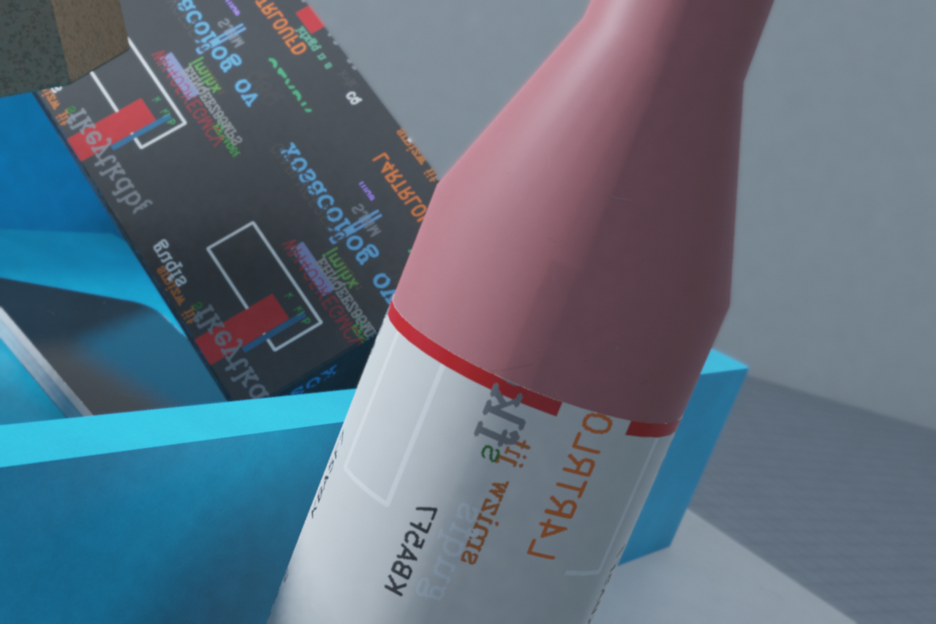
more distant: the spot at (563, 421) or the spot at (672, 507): the spot at (672, 507)
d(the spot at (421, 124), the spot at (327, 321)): 345 centimetres
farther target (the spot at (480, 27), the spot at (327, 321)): the spot at (480, 27)
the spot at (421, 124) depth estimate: 392 centimetres
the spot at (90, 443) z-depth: 30 centimetres
